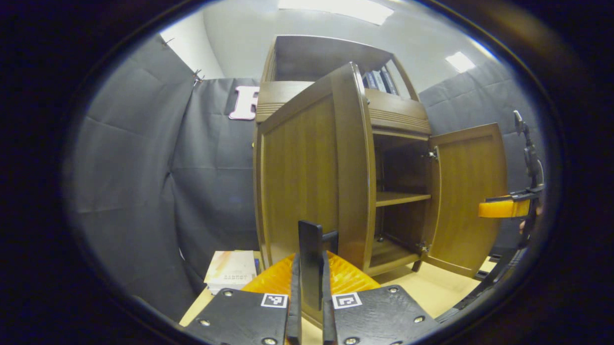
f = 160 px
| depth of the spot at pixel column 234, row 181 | 85.2 cm |
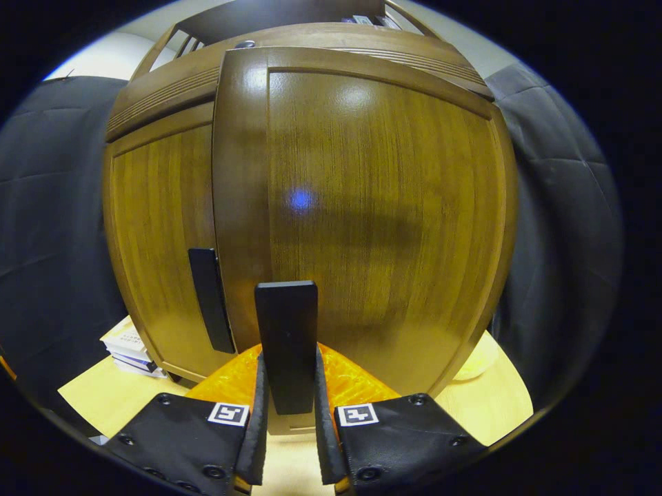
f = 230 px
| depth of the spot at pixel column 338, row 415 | 5.8 cm |
